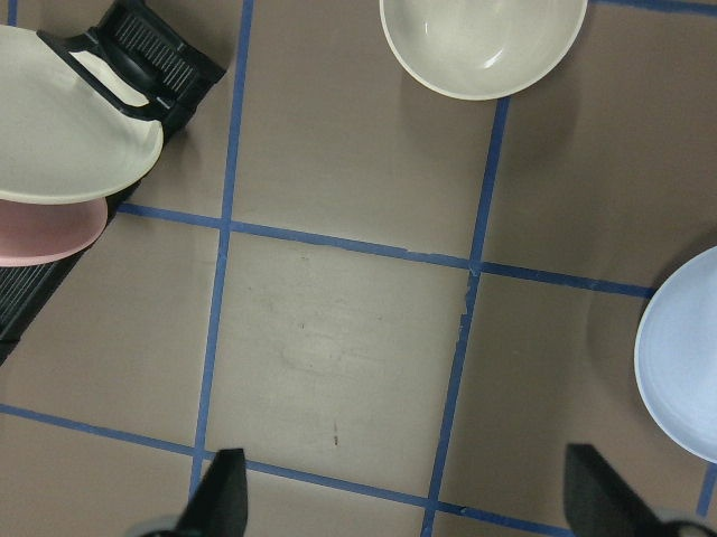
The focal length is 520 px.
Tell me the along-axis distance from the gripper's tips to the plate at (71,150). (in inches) Around 11.3 inches.
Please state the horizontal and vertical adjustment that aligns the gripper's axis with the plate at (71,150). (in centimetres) Left: 25.8 centimetres and up: 12.6 centimetres.
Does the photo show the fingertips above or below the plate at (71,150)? Below.
